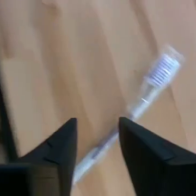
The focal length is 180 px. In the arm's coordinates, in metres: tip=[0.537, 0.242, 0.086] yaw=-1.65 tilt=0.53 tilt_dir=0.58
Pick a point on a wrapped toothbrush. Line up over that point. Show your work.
Wrapped toothbrush: pixel (142, 103)
Spot straight below the gripper: (121, 117)
Error right in the picture ≈ 0.022 m
Error up in the picture ≈ 0.015 m
Picture right, in the arm's axes = (cos(yaw), sin(yaw)) = (cos(-1.65), sin(-1.65)) = (-0.079, -0.997)
Picture up, in the arm's axes = (-sin(yaw), cos(yaw)) = (0.997, -0.079)
Move = error right × picture right + error up × picture up = 0.022 × (-0.079, -0.997) + 0.015 × (0.997, -0.079) = (0.013, -0.023) m
Target = tip + move = (0.537, 0.242) + (0.013, -0.023) = (0.550, 0.219) m
Distance to move = √(0.013² + (-0.023)²) = 0.026 m
Lined up before the move (within 0.02 m)? 0.026 ≥ 0.02, so no
